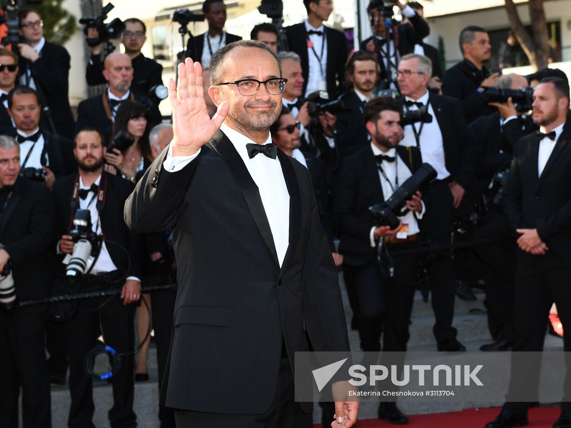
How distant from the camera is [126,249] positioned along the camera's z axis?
5.48 m

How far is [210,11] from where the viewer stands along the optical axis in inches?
300

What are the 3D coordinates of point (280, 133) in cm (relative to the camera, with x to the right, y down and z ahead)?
(-3, -51, 556)

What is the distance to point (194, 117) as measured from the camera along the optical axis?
2.75 metres

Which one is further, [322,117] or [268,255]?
[322,117]

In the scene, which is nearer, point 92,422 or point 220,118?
point 220,118

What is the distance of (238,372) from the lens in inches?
113

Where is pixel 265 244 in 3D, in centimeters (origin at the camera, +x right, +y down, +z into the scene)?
(-7, 10, 292)

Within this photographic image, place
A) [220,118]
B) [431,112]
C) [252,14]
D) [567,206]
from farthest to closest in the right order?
1. [252,14]
2. [431,112]
3. [567,206]
4. [220,118]

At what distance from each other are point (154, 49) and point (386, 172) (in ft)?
70.0

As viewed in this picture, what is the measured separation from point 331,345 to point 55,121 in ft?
16.2

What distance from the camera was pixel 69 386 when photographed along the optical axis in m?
5.33

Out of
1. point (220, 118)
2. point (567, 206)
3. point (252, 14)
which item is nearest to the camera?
point (220, 118)

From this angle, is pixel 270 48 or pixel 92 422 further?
pixel 92 422

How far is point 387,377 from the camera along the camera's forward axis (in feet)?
19.0

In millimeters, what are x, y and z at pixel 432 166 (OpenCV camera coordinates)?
(959, -312, 5744)

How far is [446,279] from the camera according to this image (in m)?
6.10

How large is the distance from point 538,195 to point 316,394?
1.88 meters

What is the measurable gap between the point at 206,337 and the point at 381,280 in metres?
2.95

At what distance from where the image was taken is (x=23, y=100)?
6.09 meters

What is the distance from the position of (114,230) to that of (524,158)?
2.65 metres

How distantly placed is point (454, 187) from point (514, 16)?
538 inches

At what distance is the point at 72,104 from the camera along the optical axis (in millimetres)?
26392
